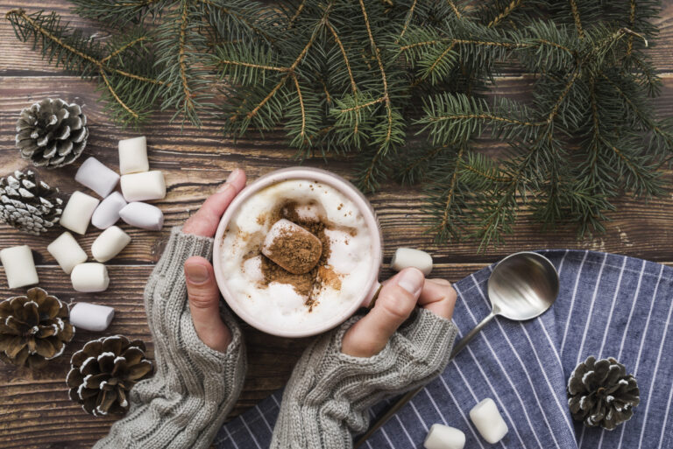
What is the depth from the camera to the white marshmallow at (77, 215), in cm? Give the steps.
Opposite edges: (87, 194), (70, 231)
Physical span across the line of sight ≈ 3.1 cm
Span in the image = √((87 − 70)² + (231 − 194)²) = 41 px
Focal length ≈ 710 px
Distance = focal length × physical span ÷ span in the image = 710 × 3.1 ÷ 41 = 53.7 cm
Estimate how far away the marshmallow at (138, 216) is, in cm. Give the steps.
Opposite edges: (119, 211), (163, 222)
Physical span across the line of sight ≈ 3.5 cm
Span in the image = √((163 − 119)² + (222 − 211)²) = 45 px
Distance = focal length × physical span ÷ span in the image = 710 × 3.5 ÷ 45 = 55.2 cm
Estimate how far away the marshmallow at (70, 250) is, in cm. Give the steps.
Opposite edges: (60, 234), (82, 263)
Physical span across the line of sight ≈ 2.7 cm
Span in the image = √((82 − 60)² + (263 − 234)²) = 36 px
Distance = focal length × physical span ÷ span in the image = 710 × 2.7 ÷ 36 = 53.3 cm
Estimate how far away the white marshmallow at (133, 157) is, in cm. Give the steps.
Opposite edges: (131, 138), (134, 173)
Physical span across the line of sight ≈ 2.7 cm
Span in the image = √((134 − 131)² + (173 − 138)²) = 35 px
Distance = focal length × physical span ÷ span in the image = 710 × 2.7 ÷ 35 = 54.8 cm
